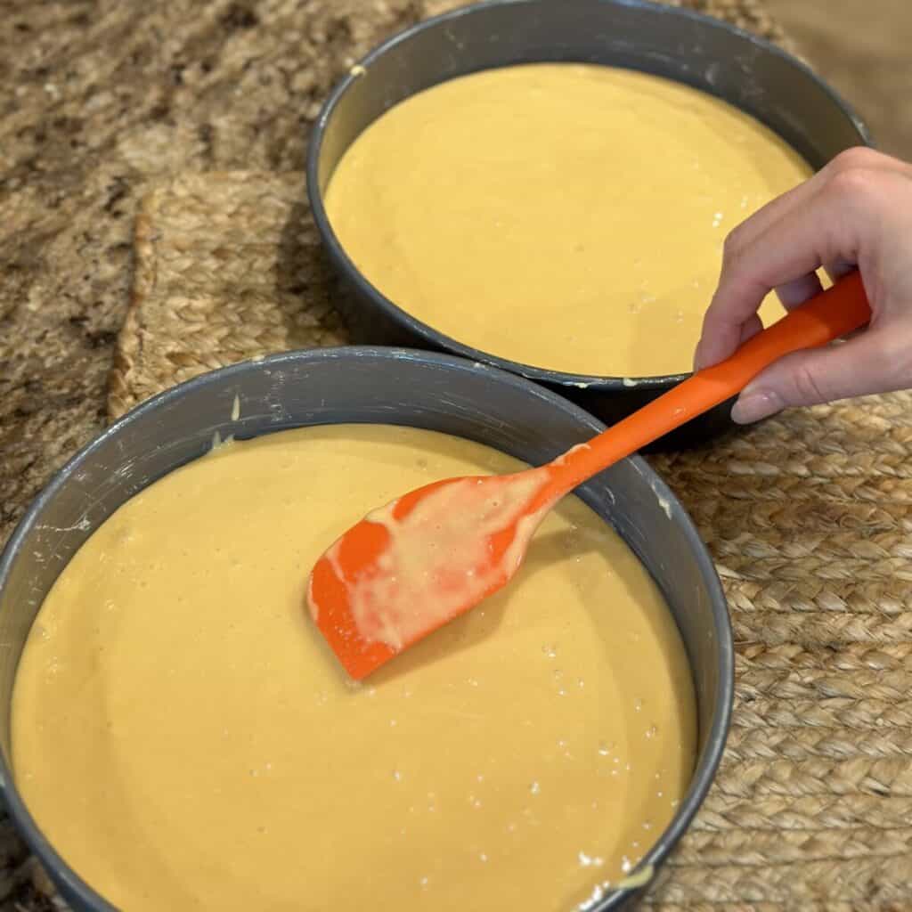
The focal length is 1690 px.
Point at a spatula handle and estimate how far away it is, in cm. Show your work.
Location: (721, 380)
Endpoints: (552, 484), (864, 293)
Size in the image = √((864 − 552)² + (484 − 293)²) = 366 px
Physical size ≈ 13.8 cm
Distance = focal length × physical size / size in the image = 1690 × 13.8 / 366 = 63.7 cm
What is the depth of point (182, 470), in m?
0.69
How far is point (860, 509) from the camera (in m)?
0.71
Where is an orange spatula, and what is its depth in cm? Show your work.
Location: (508, 509)
Endpoints: (321, 629), (864, 291)
Size in the image = √((864 − 321)² + (629 − 291)²) = 640 px
Physical size ≈ 24.3 cm
Distance = focal length × physical size / size in the image = 1690 × 24.3 / 640 = 64.2 cm
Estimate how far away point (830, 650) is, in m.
0.67
